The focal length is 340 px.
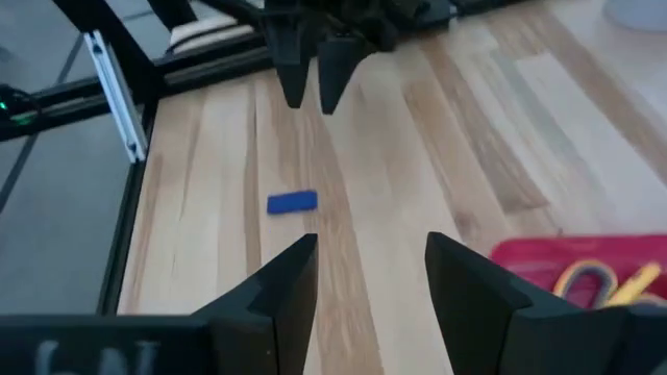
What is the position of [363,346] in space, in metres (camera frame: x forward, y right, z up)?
(0.264, 0.023, -0.124)

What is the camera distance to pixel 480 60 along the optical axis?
1.361 ft

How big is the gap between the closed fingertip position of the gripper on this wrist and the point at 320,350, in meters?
0.194

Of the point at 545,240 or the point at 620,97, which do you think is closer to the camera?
the point at 545,240

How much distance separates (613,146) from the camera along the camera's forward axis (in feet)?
1.057

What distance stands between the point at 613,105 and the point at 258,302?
43.0cm

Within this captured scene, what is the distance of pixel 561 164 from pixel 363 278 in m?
0.219

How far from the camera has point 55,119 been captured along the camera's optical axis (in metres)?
0.491

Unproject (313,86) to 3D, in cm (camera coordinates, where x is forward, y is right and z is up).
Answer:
(44.8, -2.8, 13.6)

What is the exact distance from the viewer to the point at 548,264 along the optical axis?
10.15 inches

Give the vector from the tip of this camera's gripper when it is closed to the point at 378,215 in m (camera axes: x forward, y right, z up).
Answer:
(0.215, 0.032, -0.006)

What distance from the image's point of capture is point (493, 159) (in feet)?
1.095

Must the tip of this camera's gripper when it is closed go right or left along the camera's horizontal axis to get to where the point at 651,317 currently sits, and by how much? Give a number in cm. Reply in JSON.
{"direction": "right", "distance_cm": 2.4}

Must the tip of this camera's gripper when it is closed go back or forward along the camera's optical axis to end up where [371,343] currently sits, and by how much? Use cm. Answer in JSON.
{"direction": "forward", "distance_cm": 15.5}

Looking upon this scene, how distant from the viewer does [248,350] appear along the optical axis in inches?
1.94

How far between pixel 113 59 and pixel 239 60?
15.6 cm

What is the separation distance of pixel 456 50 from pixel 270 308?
1.498 feet

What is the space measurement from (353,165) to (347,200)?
45mm

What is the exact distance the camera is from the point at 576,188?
0.304 meters

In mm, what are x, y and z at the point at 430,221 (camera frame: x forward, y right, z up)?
(311, 89, -30)

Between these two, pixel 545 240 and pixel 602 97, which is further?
pixel 602 97

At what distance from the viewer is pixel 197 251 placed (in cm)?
33.9

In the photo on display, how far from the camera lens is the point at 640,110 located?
1.111ft

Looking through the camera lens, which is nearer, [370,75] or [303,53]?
[303,53]

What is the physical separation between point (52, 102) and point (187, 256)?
1.219 feet
